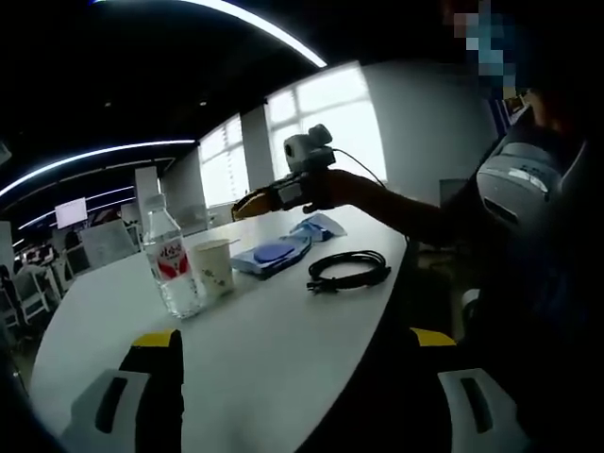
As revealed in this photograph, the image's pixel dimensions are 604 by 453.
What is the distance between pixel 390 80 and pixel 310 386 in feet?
9.603

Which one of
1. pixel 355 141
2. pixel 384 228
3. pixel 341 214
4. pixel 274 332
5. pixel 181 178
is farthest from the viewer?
pixel 181 178

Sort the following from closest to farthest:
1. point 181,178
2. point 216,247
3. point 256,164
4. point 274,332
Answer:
point 274,332 < point 216,247 < point 256,164 < point 181,178

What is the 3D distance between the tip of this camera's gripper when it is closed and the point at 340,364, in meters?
0.072

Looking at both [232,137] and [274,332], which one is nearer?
[274,332]

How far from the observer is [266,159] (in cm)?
317.6

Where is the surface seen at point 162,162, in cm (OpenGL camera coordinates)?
(-431.4, 243.2, -486.8)

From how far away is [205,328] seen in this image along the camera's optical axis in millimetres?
218

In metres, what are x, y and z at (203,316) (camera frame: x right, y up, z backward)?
(-0.137, -0.109, -0.247)

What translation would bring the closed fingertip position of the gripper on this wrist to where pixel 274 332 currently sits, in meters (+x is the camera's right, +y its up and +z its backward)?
(-0.026, -0.053, -0.081)

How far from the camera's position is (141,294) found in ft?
1.078

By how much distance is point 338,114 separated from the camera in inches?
92.56

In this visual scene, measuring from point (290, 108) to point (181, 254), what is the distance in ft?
10.713

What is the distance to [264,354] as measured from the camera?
17.2 centimetres

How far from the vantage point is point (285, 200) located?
282mm

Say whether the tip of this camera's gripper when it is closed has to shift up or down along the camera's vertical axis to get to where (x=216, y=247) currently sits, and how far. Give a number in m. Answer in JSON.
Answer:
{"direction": "up", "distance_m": 0.039}

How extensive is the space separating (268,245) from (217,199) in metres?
4.340

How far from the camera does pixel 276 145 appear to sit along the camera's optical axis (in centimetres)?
306.5

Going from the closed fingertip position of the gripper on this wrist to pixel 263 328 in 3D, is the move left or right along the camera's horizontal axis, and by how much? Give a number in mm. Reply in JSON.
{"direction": "left", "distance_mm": 40}

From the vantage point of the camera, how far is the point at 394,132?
1.994 m

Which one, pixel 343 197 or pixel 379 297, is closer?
pixel 379 297

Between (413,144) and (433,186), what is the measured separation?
54.8 centimetres

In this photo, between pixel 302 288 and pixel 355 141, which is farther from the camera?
pixel 355 141

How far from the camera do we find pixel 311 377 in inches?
5.42

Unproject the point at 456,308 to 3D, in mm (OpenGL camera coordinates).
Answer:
(1223, -531, -1145)

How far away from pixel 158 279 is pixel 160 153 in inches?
237.11

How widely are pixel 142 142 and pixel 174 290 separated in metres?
4.717
